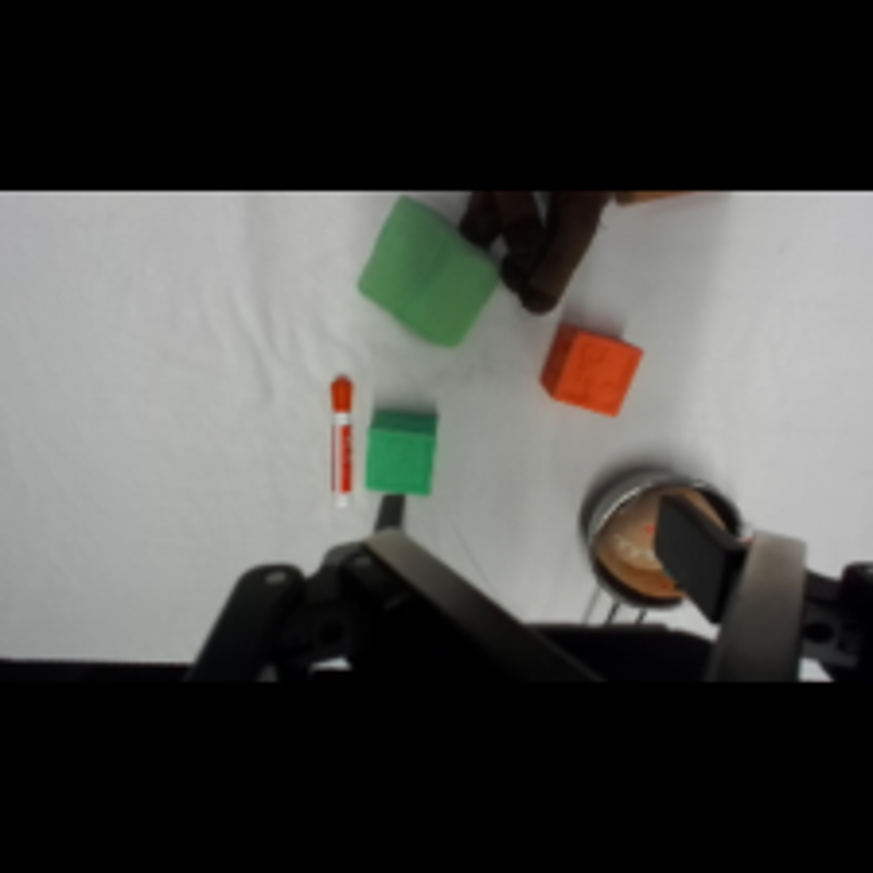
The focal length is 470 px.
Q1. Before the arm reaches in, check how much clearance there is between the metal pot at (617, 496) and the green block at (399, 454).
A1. ~0.146 m.

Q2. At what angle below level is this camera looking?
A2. ~71 degrees.

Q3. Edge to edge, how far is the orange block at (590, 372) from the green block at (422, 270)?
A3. ~0.059 m.

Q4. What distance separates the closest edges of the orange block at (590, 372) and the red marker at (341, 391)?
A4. ~0.163 m.

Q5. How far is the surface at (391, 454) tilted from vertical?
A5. ~86 degrees.

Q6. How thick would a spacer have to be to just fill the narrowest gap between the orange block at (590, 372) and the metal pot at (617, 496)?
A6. ~0.075 m.

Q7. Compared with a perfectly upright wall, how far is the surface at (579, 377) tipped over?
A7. ~83 degrees.

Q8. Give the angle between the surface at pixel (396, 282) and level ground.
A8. ~40 degrees.

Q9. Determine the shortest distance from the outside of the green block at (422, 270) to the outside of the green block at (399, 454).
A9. ~0.064 m.

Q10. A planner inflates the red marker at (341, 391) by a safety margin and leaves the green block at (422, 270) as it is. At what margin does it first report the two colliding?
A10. ~0.073 m.

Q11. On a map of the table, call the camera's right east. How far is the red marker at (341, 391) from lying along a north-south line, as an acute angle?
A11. ~3 degrees.

